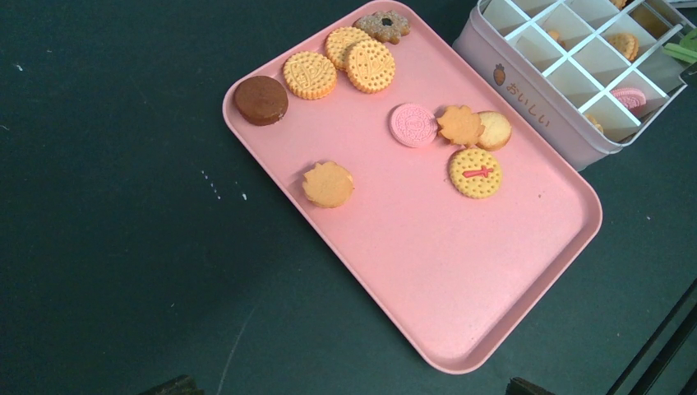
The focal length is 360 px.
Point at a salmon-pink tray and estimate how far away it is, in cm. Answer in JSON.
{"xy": [456, 259], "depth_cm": 30.0}
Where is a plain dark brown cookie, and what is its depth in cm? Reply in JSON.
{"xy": [260, 98], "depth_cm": 30.4}
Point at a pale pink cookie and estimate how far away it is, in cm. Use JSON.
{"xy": [413, 119], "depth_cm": 32.9}
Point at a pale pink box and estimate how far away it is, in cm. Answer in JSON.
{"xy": [557, 96], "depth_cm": 30.0}
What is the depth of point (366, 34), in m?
0.343
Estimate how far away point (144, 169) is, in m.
0.293
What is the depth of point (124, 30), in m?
0.330
